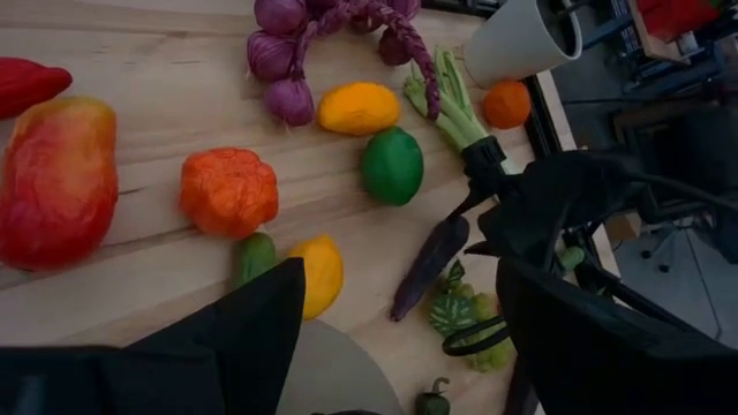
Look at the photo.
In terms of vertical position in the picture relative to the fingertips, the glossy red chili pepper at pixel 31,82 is further up.
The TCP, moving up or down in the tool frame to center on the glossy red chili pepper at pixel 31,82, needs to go 5 centimetres up.
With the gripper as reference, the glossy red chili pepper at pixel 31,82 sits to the left.
